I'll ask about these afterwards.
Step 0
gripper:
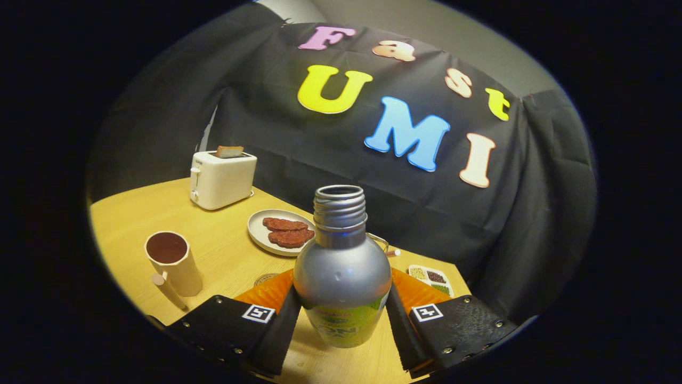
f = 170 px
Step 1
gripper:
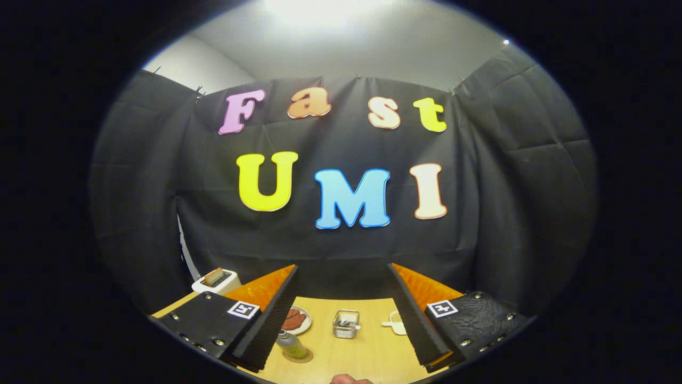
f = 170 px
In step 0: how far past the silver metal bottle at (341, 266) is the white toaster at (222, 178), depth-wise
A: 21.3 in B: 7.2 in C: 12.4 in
C
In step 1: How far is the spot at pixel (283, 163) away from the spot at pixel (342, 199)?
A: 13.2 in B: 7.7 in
A
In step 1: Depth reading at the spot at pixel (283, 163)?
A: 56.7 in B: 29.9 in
B
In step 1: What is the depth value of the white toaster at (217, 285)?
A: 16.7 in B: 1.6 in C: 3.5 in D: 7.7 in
A
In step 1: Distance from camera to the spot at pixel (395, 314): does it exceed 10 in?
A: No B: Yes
B
